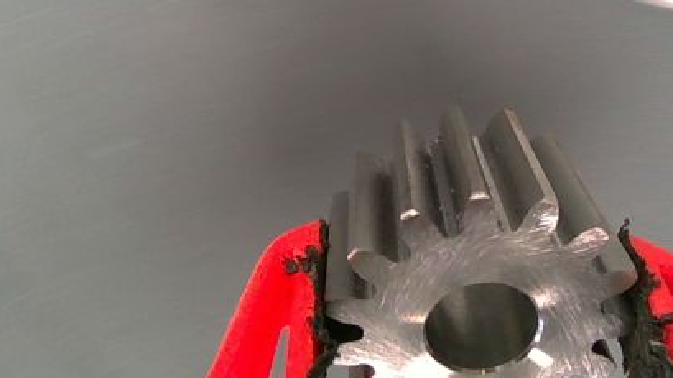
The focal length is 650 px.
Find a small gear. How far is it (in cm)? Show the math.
Position in the image: (481, 270)
Opposite edges: (328, 268), (634, 279)
Apparent span = √((634 − 328)² + (279 − 268)²) = 306 px
Real span ≈ 4.0 cm
Distance from the camera = focal length × real span / apparent span = 650 × 4.0 / 306 = 8.5 cm
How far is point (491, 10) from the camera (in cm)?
16.9
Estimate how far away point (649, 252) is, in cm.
8.7
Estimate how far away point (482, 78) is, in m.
0.176
